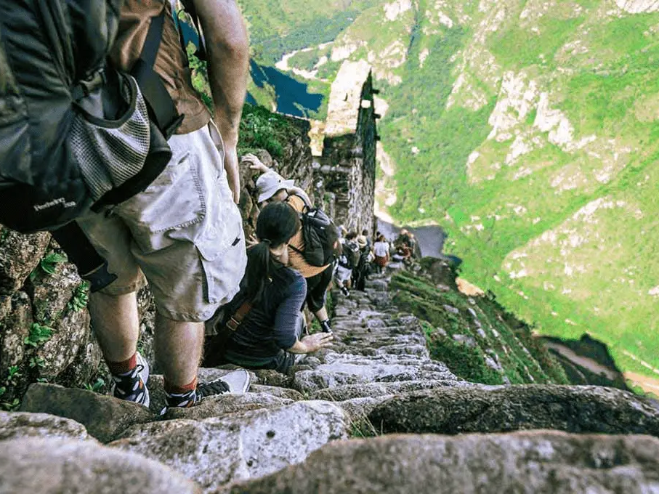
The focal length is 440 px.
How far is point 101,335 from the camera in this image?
1961mm

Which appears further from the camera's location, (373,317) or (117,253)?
(373,317)

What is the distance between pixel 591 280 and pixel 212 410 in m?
69.7

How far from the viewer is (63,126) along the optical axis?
3.58 feet

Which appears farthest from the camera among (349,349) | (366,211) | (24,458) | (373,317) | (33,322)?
(366,211)

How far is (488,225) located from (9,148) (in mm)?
79180

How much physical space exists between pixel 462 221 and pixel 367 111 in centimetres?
6675

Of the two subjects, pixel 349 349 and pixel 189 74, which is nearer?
pixel 189 74

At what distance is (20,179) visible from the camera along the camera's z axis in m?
1.01

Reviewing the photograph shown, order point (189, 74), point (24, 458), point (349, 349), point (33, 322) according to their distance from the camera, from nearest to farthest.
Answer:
point (24, 458) < point (189, 74) < point (33, 322) < point (349, 349)

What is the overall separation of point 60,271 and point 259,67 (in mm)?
20918

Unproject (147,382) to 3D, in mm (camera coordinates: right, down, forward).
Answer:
(-1011, 751, 2407)

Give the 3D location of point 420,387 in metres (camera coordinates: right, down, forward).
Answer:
(0.53, 0.82, 2.56)

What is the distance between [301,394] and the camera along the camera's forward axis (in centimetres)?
266

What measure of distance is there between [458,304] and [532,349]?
3.97 m

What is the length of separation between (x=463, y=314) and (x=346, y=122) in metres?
6.13

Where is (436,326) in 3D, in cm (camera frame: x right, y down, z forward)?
(194, 145, 802)

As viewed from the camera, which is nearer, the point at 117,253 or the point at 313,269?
the point at 117,253

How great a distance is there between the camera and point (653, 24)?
252 feet

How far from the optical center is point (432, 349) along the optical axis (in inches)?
247

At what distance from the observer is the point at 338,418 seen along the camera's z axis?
1357 millimetres

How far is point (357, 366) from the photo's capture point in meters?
3.84

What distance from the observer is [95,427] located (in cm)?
156
